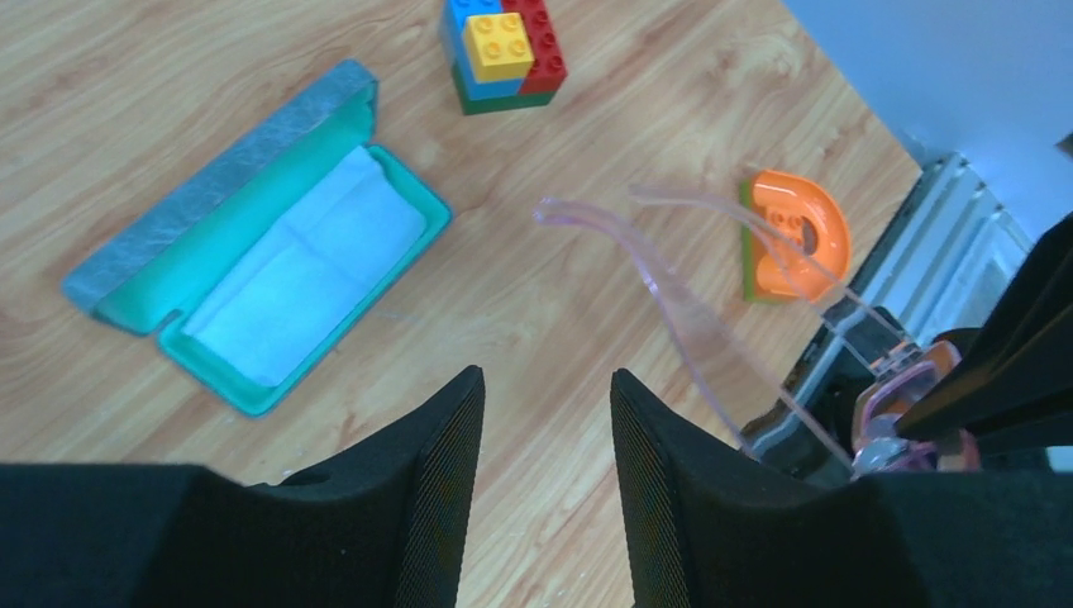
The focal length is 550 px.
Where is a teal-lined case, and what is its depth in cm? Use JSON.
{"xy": [139, 285], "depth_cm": 22.9}
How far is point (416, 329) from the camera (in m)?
0.328
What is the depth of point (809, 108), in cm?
47.5
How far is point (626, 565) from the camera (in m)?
0.346
